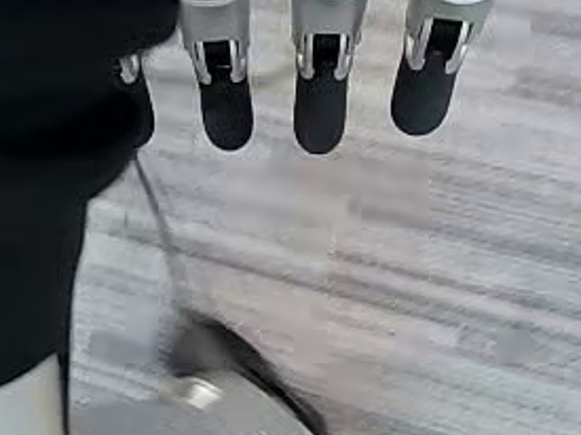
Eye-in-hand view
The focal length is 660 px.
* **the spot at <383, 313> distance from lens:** 58cm
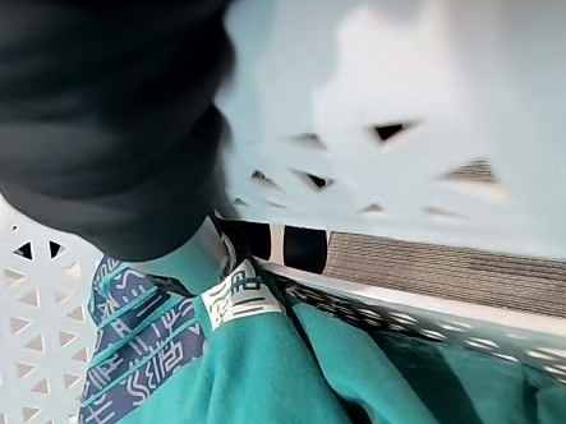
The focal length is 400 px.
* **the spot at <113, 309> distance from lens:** 13cm
